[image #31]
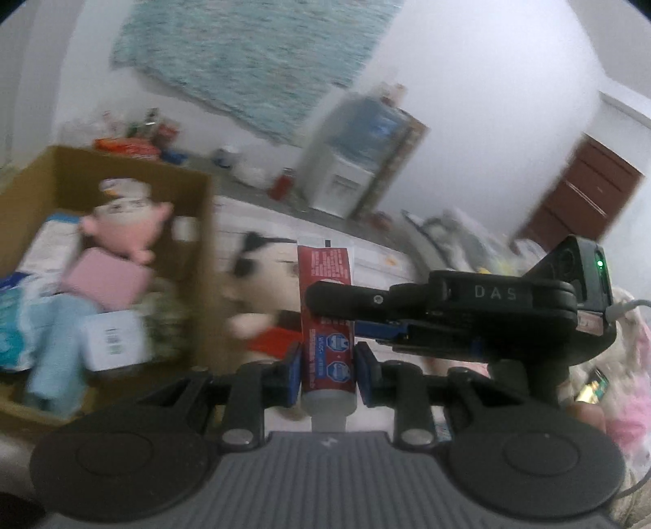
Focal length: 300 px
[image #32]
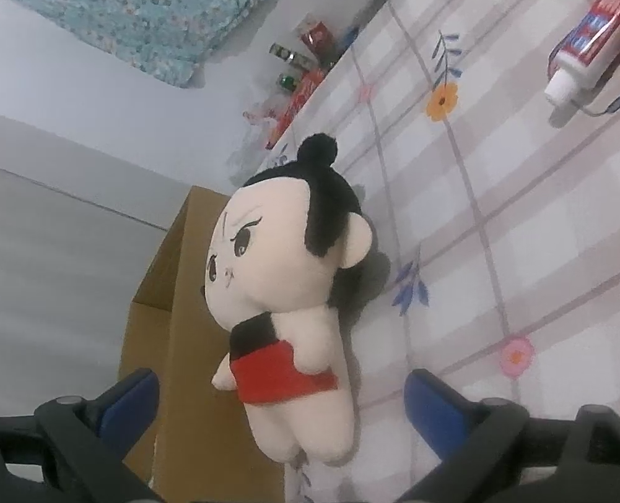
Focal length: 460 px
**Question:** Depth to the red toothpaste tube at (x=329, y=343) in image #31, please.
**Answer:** 0.15 meters

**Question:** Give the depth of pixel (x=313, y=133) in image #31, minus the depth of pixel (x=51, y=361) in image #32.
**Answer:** 0.48 meters

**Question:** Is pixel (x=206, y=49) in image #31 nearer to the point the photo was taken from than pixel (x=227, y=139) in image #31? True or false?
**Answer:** true

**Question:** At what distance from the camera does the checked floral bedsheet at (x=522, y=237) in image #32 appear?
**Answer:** 0.25 meters

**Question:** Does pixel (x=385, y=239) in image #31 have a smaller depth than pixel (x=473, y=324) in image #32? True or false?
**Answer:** false

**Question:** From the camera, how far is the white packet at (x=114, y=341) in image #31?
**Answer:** 0.23 meters

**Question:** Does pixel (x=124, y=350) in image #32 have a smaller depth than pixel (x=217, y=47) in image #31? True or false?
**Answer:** true

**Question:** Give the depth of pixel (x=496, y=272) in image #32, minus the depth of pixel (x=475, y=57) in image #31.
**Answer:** -1.27 meters

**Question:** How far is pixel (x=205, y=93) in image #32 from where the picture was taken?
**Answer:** 1.95 meters

